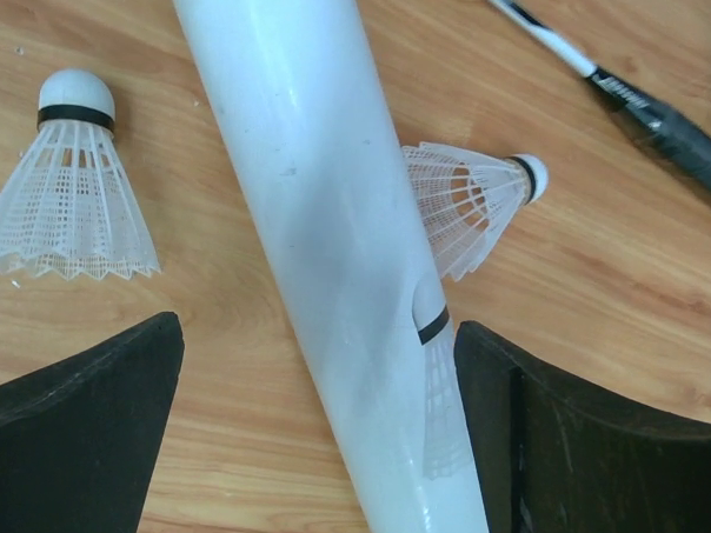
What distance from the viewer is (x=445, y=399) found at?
0.664ft

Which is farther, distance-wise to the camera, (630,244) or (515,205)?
(630,244)

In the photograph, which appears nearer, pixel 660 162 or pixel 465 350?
pixel 465 350

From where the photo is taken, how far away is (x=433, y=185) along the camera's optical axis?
0.228 m

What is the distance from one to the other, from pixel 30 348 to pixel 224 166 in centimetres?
11.3

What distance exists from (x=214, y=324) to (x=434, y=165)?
0.123m

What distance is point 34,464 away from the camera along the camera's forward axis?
0.077 metres

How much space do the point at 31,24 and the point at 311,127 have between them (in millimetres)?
124

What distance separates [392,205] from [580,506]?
128 mm

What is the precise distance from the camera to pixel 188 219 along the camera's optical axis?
0.221 m

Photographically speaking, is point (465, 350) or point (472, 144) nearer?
point (465, 350)

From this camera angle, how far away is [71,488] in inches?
3.44

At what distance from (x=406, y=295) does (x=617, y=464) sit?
0.129 meters

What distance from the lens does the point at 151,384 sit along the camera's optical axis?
0.123m

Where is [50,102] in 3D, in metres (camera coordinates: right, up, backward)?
(-0.110, 0.059, -0.177)

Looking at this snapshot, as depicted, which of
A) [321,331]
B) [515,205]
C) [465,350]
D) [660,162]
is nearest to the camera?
[465,350]

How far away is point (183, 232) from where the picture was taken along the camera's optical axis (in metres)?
0.221

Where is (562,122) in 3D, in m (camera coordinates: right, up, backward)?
(0.112, 0.078, -0.277)

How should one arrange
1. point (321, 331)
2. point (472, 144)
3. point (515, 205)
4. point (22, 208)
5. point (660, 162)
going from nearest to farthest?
1. point (22, 208)
2. point (321, 331)
3. point (515, 205)
4. point (472, 144)
5. point (660, 162)

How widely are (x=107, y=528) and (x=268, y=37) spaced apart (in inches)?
5.68

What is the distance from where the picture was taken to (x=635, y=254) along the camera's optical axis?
1.007 feet

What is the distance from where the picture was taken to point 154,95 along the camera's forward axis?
0.688ft

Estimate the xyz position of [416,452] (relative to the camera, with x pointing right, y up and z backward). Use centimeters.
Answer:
(2.4, -7.4, -20.1)
